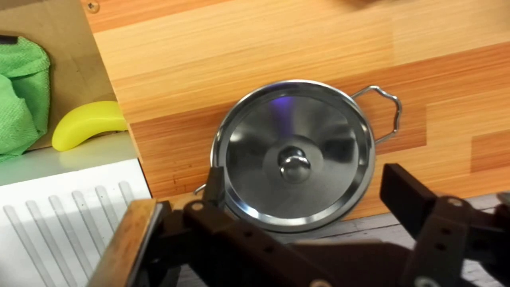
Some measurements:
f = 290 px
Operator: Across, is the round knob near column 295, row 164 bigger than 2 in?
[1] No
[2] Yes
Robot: [1]
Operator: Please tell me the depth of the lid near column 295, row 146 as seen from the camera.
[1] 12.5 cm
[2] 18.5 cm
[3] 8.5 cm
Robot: [2]
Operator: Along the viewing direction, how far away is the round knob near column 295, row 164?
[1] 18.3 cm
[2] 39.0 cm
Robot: [1]
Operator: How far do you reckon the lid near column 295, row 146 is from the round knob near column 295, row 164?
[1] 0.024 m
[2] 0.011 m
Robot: [2]
